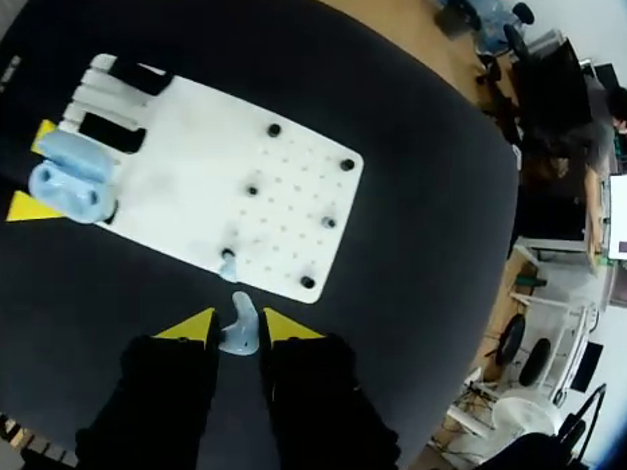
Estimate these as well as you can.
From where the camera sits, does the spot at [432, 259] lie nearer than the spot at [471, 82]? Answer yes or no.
yes
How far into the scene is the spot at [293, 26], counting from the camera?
26.1 centimeters
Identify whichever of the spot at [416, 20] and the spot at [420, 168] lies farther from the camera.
the spot at [416, 20]
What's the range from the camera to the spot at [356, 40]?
29.3 centimeters
